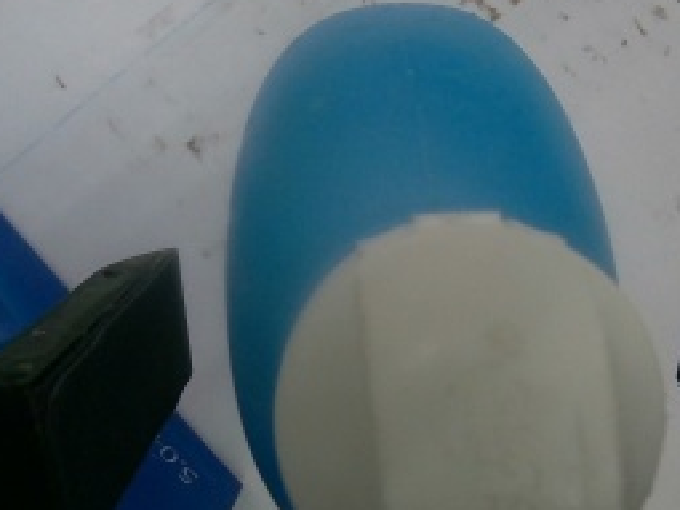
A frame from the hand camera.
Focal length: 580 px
At what distance from the camera does point (142, 503) appear?
181 mm.

How far into the scene is point (406, 174), counting from the camera?
57 mm.

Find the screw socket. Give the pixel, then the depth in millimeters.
Screw socket not found.

Tell which is farther away: the white cap at (476, 385) or point (644, 20).
Point (644, 20).

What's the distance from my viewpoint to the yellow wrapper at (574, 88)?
Not visible.

